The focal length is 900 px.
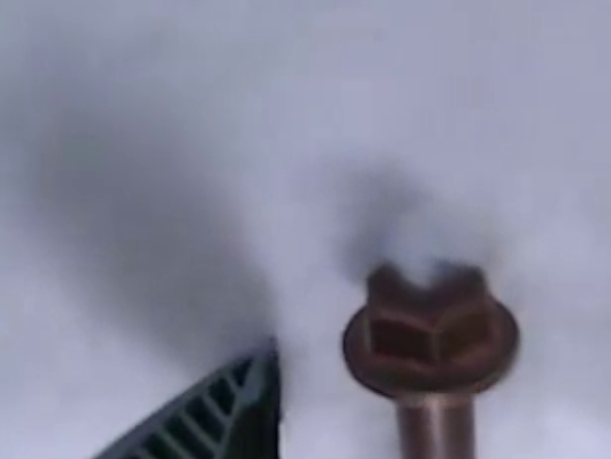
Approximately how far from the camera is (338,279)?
0.107m

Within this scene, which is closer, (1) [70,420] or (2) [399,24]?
(2) [399,24]

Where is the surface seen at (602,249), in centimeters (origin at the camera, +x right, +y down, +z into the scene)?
(3.5, 0.2, 10.5)

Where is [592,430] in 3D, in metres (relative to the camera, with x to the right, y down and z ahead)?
(0.037, 0.026, 0.117)

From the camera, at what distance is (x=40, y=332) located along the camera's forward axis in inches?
4.34

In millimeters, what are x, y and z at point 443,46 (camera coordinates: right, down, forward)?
(14, -19, 94)

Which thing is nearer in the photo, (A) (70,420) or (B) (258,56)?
(B) (258,56)

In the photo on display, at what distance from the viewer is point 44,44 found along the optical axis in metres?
0.094

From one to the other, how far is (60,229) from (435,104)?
0.146ft

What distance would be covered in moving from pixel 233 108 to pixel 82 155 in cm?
1.8

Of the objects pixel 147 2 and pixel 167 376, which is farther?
pixel 167 376

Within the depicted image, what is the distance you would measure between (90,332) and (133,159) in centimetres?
2.4

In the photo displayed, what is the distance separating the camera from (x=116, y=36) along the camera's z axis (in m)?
0.093

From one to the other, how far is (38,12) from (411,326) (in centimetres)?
5.3

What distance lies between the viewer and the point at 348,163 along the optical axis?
10.0 centimetres

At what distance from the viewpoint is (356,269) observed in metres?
0.107

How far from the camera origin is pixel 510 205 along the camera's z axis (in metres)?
0.102

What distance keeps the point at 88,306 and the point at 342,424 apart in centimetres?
3.6

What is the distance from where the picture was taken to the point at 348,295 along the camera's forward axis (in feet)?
0.356

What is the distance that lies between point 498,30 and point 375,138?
0.017 m

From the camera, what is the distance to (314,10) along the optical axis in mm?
91
